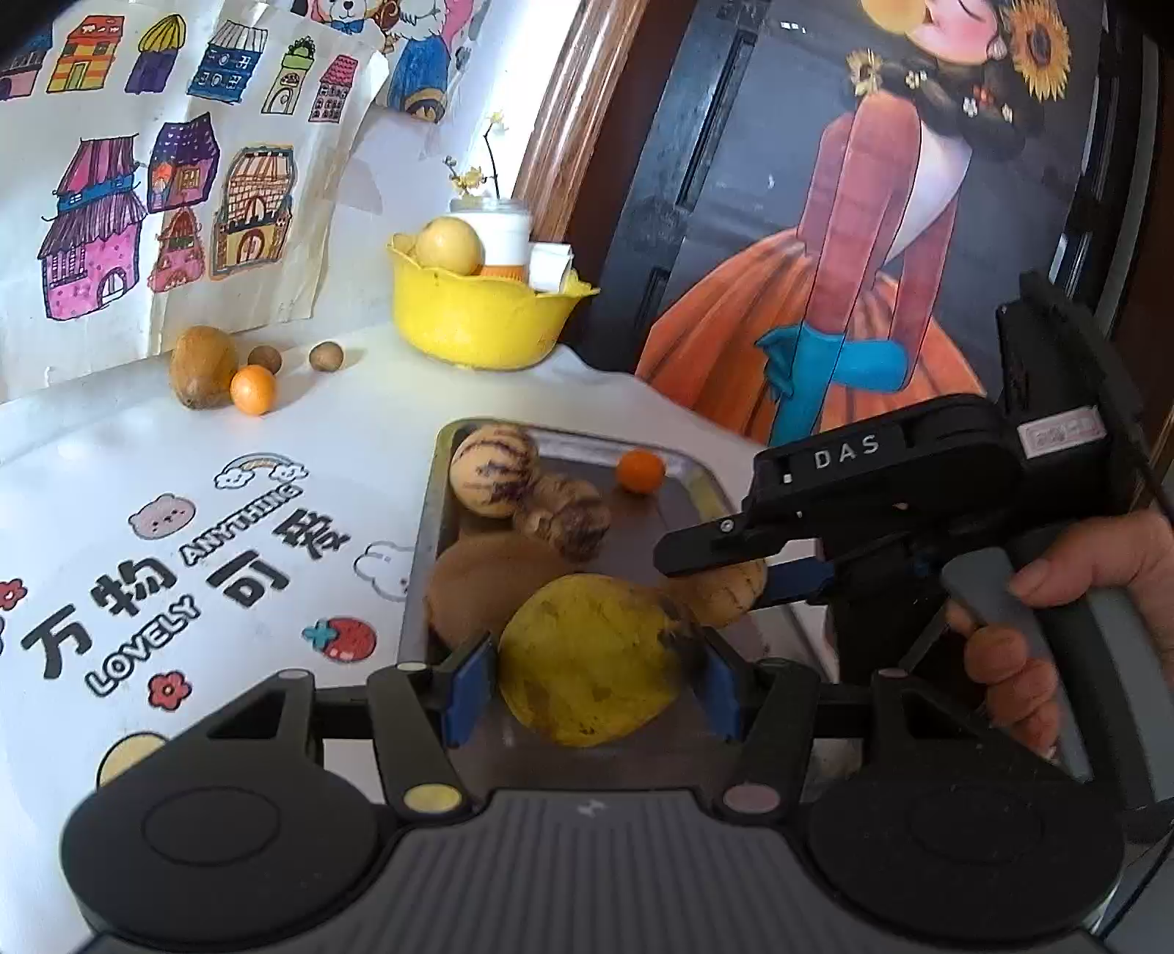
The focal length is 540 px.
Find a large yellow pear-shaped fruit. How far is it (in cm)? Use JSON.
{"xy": [588, 657], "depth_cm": 12.4}
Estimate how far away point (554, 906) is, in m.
0.042
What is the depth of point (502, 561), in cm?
20.7
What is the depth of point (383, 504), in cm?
29.0
